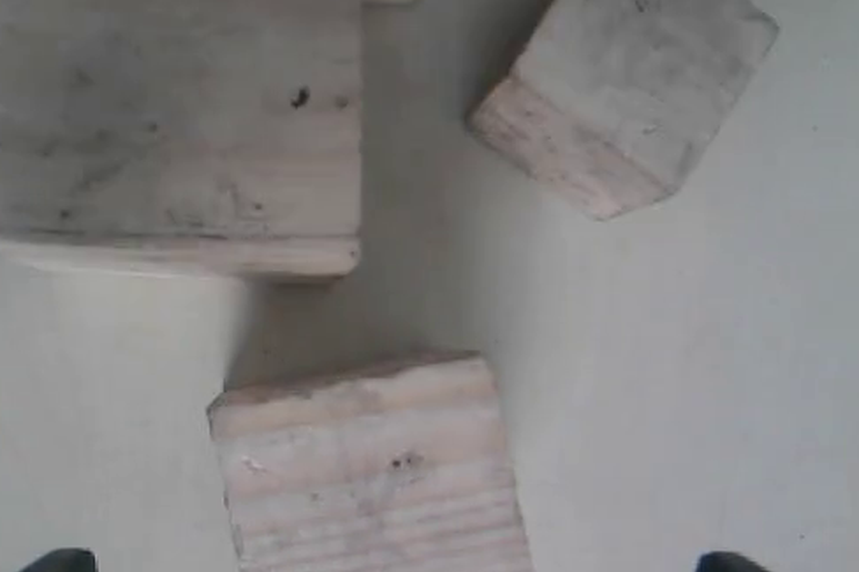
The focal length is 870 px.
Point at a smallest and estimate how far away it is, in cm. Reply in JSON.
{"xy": [624, 81], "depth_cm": 16.4}
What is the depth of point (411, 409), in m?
0.153
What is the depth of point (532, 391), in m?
0.204
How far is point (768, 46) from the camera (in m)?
0.168
